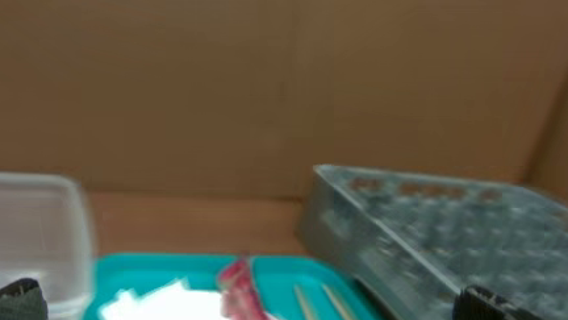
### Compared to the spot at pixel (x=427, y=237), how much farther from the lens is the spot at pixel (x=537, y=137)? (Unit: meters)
About 0.305 m

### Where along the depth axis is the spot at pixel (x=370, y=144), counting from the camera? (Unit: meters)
About 0.784 m

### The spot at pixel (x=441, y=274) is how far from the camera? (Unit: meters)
About 0.422 m

